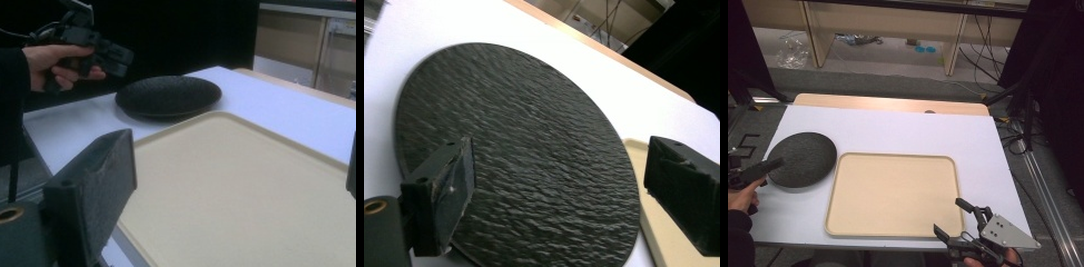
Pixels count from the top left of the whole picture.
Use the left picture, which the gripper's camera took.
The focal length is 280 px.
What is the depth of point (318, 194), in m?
0.324
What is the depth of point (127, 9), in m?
0.730
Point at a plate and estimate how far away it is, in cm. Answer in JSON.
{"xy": [169, 95], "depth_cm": 58.6}
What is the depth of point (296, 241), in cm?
26.6
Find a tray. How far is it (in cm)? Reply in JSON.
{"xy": [233, 189], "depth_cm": 33.4}
